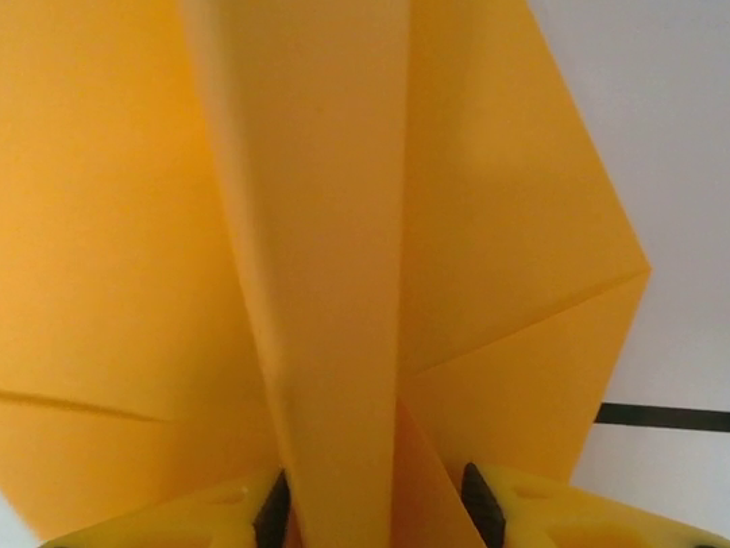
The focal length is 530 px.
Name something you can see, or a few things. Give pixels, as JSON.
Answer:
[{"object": "paper plane", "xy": [340, 238]}]

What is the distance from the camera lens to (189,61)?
3.70 inches

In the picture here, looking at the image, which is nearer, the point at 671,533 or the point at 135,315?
the point at 671,533

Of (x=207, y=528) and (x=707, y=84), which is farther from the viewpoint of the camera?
(x=707, y=84)

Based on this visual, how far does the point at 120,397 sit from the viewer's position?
3.73 inches

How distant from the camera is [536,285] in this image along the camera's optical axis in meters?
0.096

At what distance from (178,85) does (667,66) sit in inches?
3.48

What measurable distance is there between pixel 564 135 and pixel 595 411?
0.166ft

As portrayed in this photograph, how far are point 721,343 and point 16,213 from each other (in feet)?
0.429

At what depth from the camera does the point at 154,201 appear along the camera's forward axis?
0.095 metres

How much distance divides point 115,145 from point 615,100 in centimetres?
9.1

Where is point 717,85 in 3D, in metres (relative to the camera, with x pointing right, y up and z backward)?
(0.065, 0.035, -0.099)

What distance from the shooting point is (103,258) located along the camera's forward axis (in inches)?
3.74

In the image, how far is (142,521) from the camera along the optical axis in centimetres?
7.0

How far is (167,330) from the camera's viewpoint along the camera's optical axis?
3.74 inches

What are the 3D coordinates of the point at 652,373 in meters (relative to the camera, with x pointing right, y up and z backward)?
(0.054, -0.019, -0.098)

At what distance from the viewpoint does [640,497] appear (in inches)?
3.86
